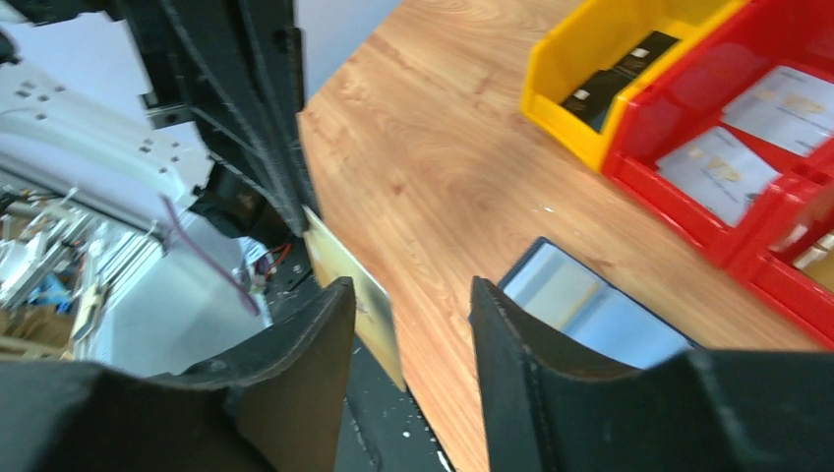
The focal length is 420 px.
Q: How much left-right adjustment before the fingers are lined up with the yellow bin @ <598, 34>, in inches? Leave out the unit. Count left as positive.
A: -7.1
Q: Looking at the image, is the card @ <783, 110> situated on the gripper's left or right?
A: right
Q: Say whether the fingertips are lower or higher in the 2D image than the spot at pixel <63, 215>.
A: lower
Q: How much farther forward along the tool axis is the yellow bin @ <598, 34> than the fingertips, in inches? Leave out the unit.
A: 12.4
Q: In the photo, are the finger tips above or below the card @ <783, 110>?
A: below
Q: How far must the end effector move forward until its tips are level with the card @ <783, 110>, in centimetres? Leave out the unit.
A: 19.5
